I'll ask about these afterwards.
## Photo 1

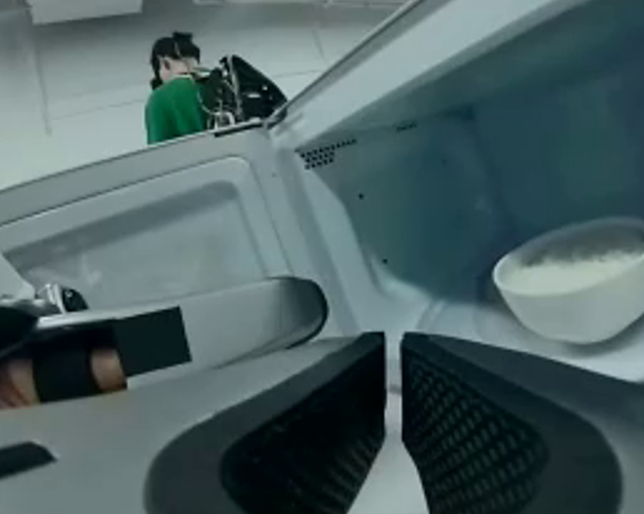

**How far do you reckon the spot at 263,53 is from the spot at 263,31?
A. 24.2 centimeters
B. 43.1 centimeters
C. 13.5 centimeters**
A

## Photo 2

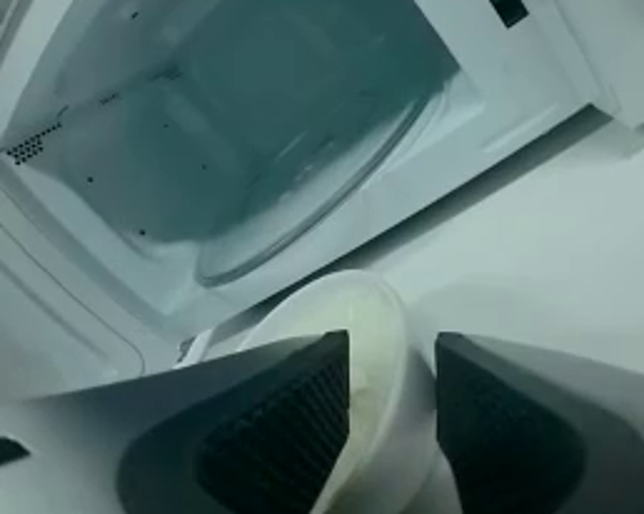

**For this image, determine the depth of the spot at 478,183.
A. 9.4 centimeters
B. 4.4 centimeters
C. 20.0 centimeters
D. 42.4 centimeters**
C

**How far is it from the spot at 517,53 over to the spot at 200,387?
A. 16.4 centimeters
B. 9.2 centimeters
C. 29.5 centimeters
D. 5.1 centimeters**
A

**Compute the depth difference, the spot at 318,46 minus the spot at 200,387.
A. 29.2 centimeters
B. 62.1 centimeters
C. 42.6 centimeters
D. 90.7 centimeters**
A

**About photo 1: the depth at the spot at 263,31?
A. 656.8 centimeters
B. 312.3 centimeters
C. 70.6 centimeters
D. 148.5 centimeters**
B

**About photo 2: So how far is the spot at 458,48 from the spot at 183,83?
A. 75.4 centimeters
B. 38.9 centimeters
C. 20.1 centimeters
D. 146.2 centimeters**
B

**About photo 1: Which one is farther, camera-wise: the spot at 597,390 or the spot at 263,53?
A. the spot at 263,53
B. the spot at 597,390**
A

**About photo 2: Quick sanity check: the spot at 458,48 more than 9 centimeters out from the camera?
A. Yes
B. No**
A

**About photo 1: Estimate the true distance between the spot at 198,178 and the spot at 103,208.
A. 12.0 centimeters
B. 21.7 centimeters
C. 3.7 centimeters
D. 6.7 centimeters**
D

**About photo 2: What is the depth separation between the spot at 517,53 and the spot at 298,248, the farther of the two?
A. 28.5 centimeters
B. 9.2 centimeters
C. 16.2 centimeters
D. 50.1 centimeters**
B

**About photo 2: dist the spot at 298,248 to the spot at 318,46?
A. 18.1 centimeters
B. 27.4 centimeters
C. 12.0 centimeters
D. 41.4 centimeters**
B

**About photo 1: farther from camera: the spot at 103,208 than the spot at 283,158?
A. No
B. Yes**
A

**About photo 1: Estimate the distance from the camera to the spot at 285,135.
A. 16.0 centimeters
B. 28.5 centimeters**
B

